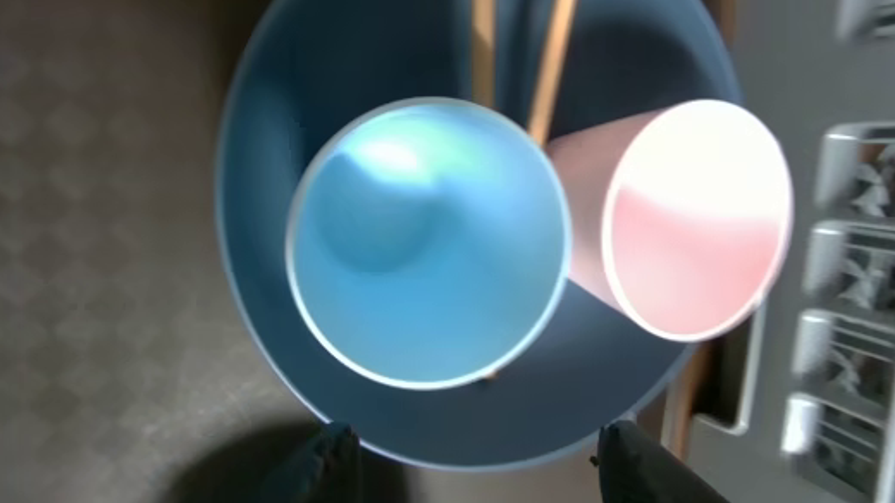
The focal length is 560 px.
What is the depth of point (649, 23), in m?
0.218
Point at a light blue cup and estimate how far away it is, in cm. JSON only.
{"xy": [427, 250], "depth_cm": 22.4}
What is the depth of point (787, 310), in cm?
25.6
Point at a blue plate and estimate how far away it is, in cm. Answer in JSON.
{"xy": [358, 43], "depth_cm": 20.6}
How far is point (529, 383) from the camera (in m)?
0.244
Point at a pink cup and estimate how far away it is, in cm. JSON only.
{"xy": [672, 173], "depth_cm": 21.7}
